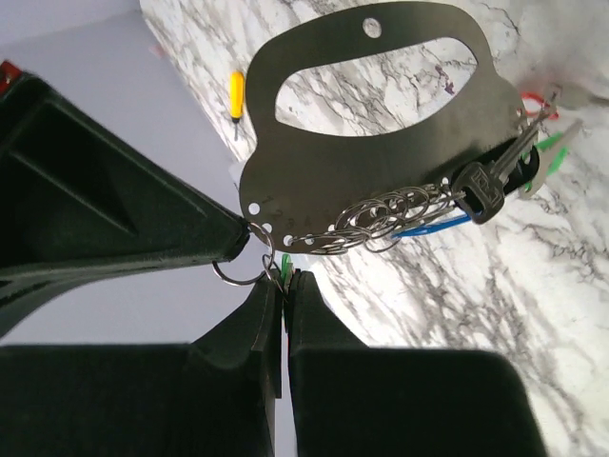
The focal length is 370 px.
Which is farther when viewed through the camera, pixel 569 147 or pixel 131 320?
pixel 131 320

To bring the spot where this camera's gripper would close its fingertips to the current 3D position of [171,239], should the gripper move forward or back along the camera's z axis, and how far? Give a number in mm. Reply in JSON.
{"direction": "back", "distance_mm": 21}

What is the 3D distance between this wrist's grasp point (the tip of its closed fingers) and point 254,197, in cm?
3.8

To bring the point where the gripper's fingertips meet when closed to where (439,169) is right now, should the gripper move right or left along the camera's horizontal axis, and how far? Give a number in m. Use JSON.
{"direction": "right", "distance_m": 0.058}

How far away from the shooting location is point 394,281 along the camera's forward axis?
1.604 feet

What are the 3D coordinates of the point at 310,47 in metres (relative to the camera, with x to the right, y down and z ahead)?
(0.001, -0.064, 0.128)

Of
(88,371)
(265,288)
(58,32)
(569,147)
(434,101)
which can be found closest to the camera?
(88,371)

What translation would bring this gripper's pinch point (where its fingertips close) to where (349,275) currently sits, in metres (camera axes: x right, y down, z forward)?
(0.073, 0.048, 0.442)

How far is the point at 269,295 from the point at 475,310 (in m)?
0.337

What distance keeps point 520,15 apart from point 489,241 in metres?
0.175

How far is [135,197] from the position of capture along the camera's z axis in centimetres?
13.0

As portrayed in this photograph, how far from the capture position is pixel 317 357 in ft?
0.111

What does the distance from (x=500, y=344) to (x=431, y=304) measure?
8.7 cm

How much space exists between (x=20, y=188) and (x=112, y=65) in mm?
765

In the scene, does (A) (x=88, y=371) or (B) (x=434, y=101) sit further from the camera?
(B) (x=434, y=101)

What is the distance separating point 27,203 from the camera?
0.129 meters

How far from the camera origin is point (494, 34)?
0.776 ft

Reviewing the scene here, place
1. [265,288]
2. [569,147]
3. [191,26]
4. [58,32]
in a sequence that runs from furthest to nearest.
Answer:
[58,32] → [191,26] → [569,147] → [265,288]

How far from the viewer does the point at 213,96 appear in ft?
2.240

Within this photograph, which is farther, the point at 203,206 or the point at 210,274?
the point at 210,274

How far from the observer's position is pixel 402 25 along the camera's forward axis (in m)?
0.134

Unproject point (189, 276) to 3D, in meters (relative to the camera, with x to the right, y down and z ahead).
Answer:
(-0.214, 0.079, 0.676)

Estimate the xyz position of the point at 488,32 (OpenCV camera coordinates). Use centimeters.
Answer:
(11.7, -13.0, 23.9)

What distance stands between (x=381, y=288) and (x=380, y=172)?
1.337ft

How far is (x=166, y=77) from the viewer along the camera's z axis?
0.779 m

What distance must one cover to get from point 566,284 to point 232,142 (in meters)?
0.595

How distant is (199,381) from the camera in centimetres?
4.2
